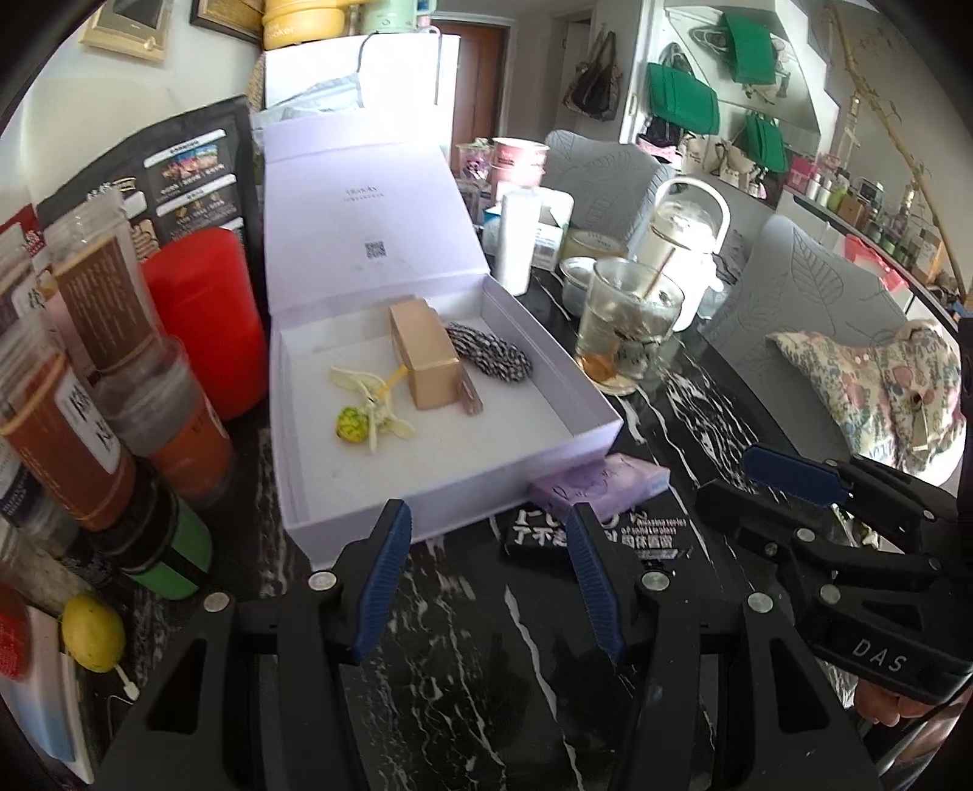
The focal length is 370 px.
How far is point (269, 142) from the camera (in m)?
0.294
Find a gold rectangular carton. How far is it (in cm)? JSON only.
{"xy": [425, 359], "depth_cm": 28.0}
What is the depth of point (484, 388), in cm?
32.9
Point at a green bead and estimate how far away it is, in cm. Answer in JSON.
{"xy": [352, 426], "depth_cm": 26.0}
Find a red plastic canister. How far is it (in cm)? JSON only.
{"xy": [204, 322], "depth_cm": 20.9}
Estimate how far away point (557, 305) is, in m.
0.449
